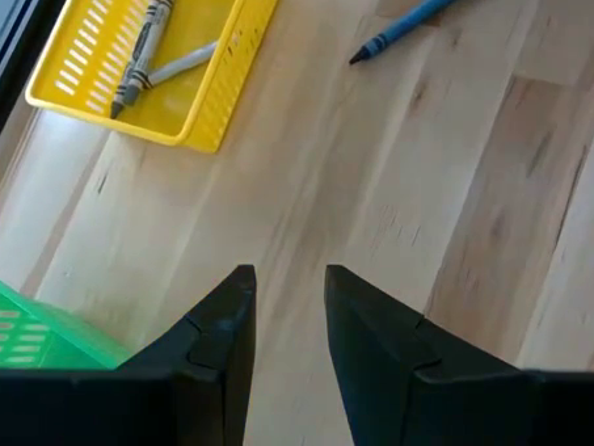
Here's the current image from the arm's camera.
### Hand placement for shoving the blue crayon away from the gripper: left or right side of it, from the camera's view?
left

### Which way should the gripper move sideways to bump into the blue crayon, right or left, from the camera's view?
right

